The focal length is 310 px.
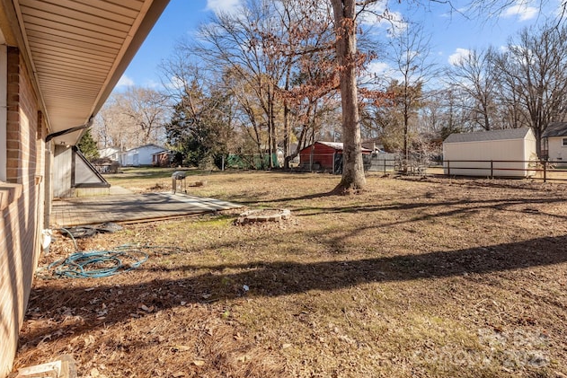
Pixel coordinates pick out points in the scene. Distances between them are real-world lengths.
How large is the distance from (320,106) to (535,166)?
13.8 metres

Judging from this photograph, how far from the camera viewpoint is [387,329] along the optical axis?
102 inches

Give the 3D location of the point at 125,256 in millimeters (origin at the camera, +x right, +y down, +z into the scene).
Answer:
(-2370, 1009, 4614)

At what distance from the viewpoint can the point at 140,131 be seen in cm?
5006

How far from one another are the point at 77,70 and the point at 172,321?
2.62 m

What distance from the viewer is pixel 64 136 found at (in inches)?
349

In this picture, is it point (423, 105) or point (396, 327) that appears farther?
point (423, 105)

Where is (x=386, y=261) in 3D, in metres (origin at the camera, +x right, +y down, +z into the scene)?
(1.39, 0.98, 4.12)

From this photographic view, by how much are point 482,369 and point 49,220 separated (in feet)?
24.0

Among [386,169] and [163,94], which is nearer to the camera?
[386,169]

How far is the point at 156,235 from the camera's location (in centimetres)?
579

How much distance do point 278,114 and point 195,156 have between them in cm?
948

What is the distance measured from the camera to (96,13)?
198 cm

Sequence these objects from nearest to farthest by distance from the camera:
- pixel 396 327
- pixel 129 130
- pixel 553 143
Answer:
1. pixel 396 327
2. pixel 553 143
3. pixel 129 130

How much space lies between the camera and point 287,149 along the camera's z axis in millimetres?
27931

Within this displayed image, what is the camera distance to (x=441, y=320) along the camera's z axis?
271cm

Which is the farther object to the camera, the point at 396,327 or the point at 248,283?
the point at 248,283

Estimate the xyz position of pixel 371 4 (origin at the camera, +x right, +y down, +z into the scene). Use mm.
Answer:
(2727, -5735, 9551)

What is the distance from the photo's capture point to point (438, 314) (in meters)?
2.81

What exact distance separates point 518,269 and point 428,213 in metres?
3.18

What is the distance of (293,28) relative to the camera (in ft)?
33.4

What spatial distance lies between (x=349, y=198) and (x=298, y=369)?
23.1 feet

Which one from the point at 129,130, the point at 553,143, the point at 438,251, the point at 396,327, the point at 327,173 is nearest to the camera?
the point at 396,327
